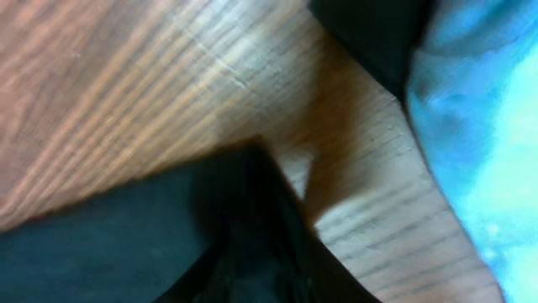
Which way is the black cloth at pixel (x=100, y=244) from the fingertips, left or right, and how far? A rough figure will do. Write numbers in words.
left by three inches
